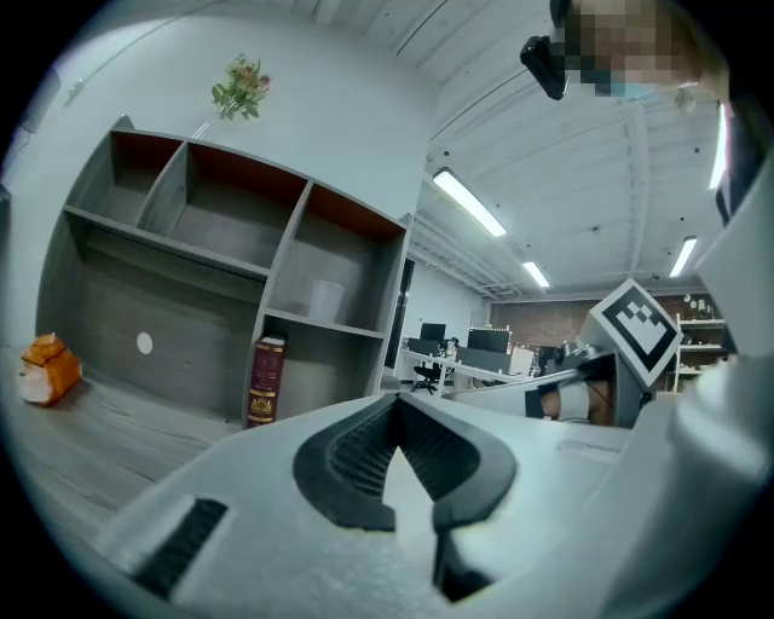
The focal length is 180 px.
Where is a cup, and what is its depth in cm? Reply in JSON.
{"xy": [325, 300], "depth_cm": 34.7}
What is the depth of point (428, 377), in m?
3.314
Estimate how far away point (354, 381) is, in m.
0.492
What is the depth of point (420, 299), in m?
3.953
